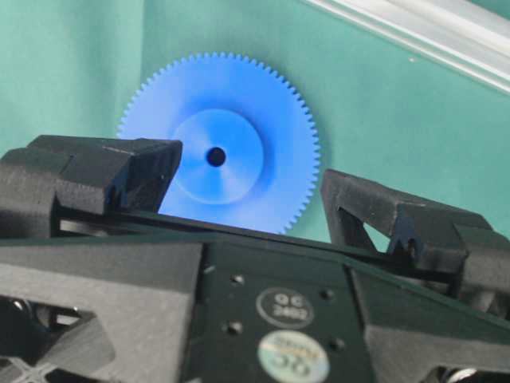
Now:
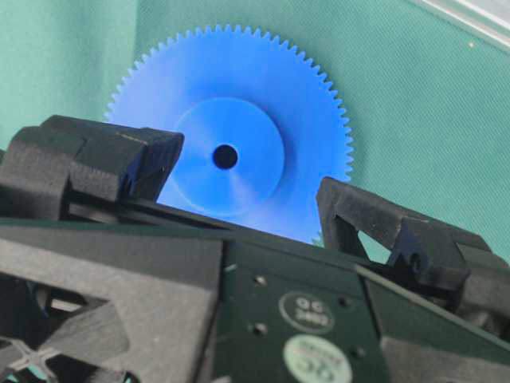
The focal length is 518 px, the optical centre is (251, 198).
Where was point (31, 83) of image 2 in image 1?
[57, 105]
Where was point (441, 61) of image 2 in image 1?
[387, 74]
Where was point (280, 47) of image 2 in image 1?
[257, 68]
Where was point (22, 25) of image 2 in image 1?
[50, 59]
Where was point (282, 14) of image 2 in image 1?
[258, 42]
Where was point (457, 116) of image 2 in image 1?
[403, 118]
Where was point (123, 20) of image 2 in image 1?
[131, 51]
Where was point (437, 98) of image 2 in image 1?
[387, 104]
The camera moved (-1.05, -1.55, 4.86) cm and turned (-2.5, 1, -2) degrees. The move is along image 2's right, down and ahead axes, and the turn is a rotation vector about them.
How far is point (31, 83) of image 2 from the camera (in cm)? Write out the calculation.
In image 1: (57, 105)
Lens distortion: small
With the camera's turn undone = (57, 105) rotated by (2.5, -1, 2) degrees = (49, 74)
Shift in x = 49 - 31 = 18 px
Pixels from centre = 49 - 251 = -202 px
Depth = (focal length · move right - pixels from centre · move ahead) / shift = (518 · (-1.05) - (-202) · 4.86) / 18 = (-543.9 - (-981.72)) / 18 = 437.82 / 18 = 24.3 cm
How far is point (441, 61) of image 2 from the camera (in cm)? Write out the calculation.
In image 1: (387, 74)
Lens distortion: small
With the camera's turn undone = (387, 74) rotated by (2.5, -1, 2) degrees = (384, 55)
Shift in x = 384 - 441 = -57 px
Pixels from centre = 384 - 251 = 133 px
Depth = (focal length · move right - pixels from centre · move ahead) / shift = (518 · (-1.05) - 133 · 4.86) / (-57) = (-543.9 - 646.38) / (-57) = -1190.28 / (-57) = 20.9 cm
